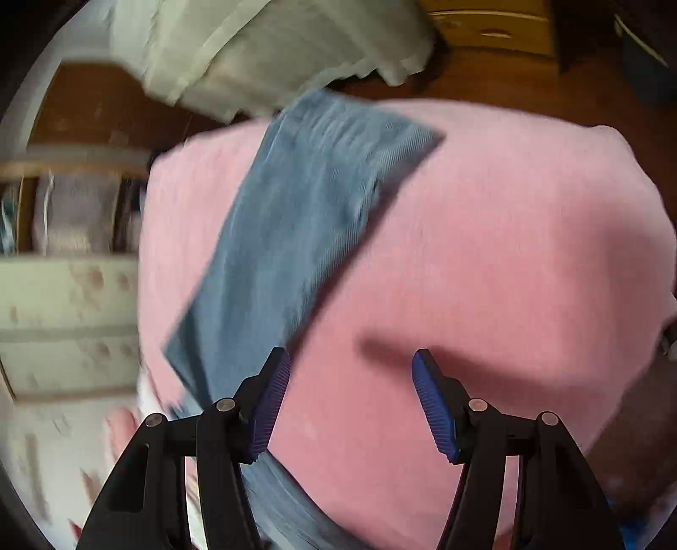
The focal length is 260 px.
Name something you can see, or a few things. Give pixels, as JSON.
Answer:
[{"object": "pale curtain", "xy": [271, 50]}]

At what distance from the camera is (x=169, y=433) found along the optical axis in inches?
2.17

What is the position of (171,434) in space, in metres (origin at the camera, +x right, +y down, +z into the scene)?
(-0.052, 0.044, 0.054)

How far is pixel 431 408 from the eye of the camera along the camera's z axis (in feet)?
0.288

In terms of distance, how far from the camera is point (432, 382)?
0.298 feet

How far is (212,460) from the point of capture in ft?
0.154

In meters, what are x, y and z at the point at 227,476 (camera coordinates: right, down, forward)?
(-0.028, 0.044, 0.043)

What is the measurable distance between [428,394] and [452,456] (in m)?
0.033

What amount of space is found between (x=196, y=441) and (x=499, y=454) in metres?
0.081

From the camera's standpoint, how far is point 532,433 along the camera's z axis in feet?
0.188

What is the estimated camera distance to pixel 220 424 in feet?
0.197

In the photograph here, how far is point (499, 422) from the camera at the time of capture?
0.203 ft

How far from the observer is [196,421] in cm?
6.2

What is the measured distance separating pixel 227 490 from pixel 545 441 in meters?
0.086
